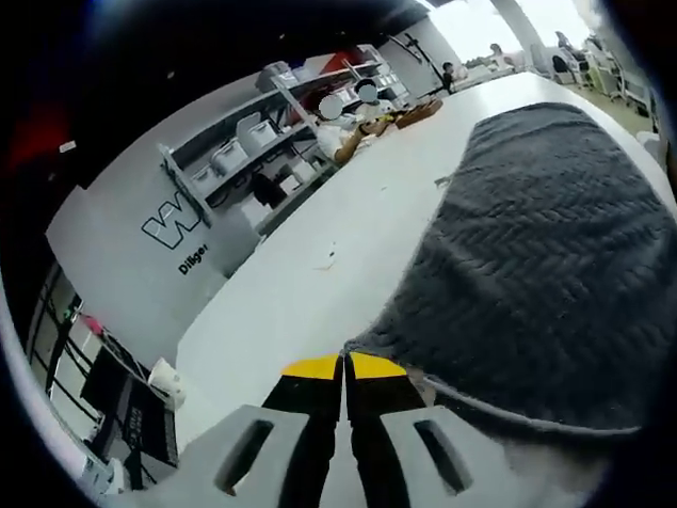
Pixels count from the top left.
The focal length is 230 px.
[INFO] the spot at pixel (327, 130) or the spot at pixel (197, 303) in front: the spot at pixel (327, 130)
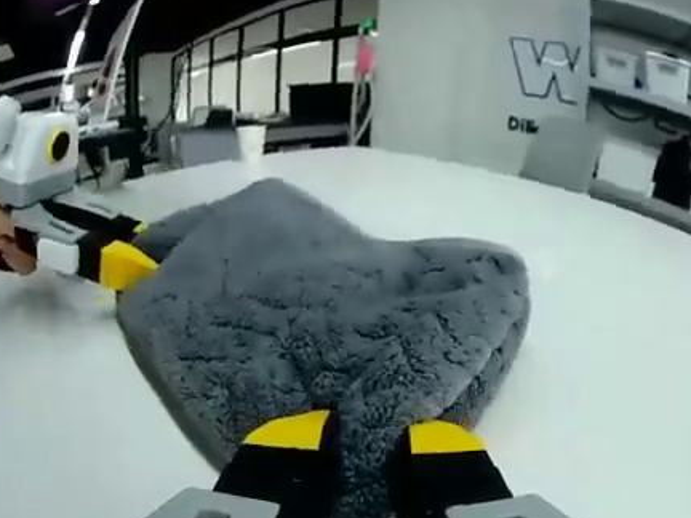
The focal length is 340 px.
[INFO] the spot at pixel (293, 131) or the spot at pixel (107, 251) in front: the spot at pixel (107, 251)
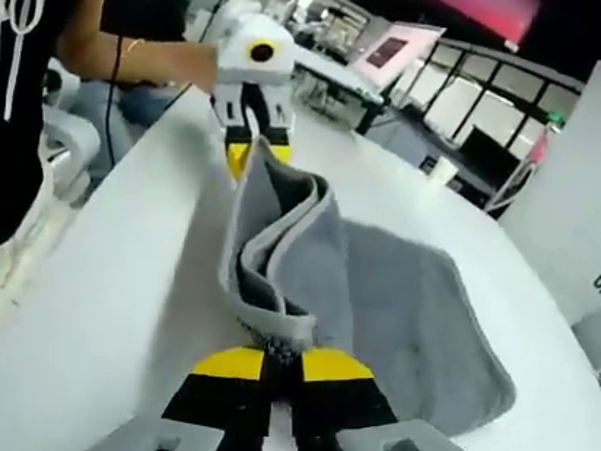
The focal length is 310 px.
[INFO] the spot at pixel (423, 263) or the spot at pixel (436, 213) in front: the spot at pixel (423, 263)
